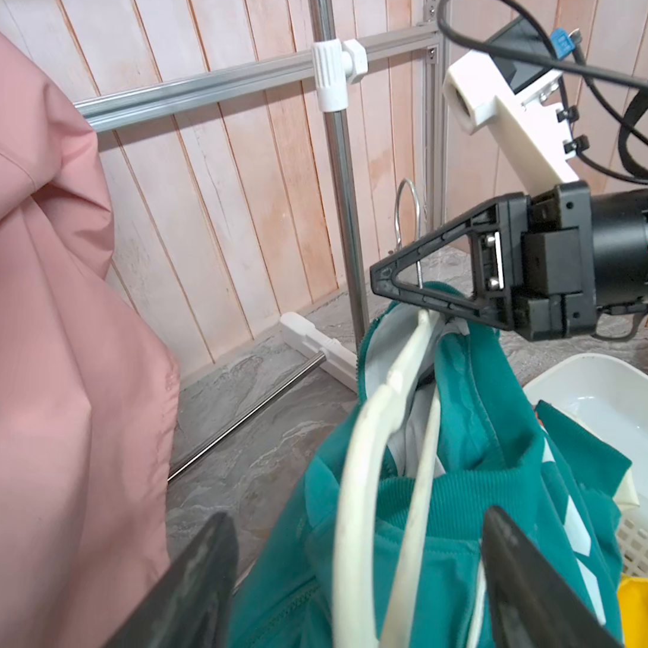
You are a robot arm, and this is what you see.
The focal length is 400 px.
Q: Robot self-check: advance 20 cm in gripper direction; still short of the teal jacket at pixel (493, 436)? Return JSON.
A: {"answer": false}
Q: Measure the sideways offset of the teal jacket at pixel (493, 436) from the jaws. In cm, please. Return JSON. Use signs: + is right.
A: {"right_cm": 8.4}
